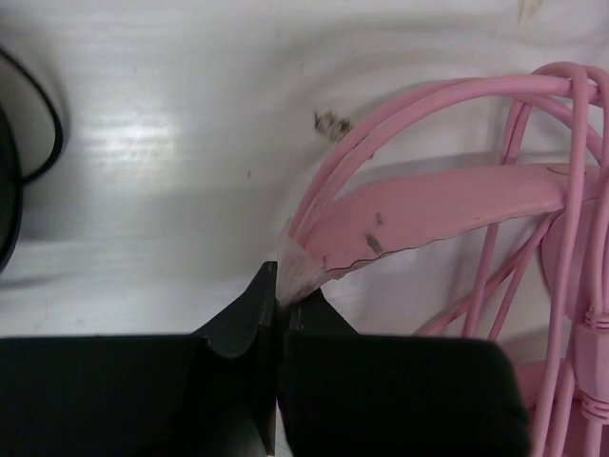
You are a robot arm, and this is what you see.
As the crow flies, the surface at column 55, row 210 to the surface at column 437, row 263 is 0.170 meters.
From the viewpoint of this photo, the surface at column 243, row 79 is 0.143 meters away.
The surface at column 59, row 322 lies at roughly 0.152 meters from the camera.
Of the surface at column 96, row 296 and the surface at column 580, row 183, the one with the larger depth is the surface at column 96, row 296.
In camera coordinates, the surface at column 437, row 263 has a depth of 0.189 meters.
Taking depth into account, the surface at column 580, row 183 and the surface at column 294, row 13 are 0.115 meters apart.
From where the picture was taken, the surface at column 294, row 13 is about 0.141 meters away.
